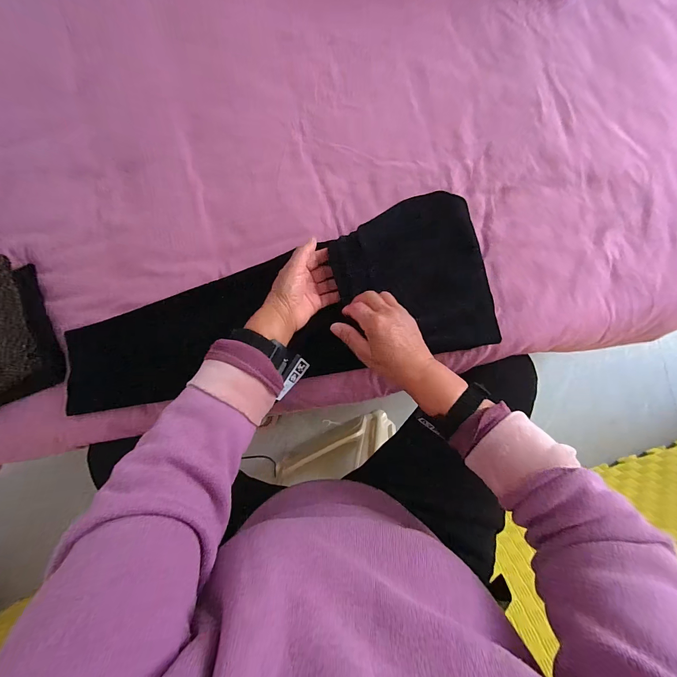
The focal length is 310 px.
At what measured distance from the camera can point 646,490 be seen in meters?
0.766

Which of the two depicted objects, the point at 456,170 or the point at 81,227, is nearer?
the point at 456,170

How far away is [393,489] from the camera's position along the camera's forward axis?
0.483 meters

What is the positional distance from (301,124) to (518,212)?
1.190ft

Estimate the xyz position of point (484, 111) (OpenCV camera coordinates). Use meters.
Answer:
(0.217, -0.337, 0.465)

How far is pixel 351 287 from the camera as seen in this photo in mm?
438

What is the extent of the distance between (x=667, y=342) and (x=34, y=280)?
1.504 meters

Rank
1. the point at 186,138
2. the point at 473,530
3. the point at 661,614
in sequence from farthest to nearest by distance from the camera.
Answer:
the point at 186,138
the point at 473,530
the point at 661,614

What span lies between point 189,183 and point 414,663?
0.638m

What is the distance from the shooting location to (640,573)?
8.56 inches

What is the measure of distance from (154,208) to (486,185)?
534 mm

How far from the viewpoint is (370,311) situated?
0.375 metres

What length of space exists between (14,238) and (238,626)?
745mm

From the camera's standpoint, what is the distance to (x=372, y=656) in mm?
184

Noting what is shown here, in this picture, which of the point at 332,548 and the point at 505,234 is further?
the point at 505,234

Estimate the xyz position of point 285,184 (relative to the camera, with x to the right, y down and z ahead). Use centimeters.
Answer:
(-8.5, -24.8, 50.3)

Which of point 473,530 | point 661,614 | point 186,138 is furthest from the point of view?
point 186,138

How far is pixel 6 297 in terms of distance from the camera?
20.11 inches

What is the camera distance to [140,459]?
0.853 ft

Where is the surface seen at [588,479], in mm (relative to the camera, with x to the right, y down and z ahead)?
(213, 120, 267)

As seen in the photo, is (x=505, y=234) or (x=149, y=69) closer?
(x=505, y=234)

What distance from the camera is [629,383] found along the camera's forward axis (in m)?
0.893

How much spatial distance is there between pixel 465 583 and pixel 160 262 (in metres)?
0.581
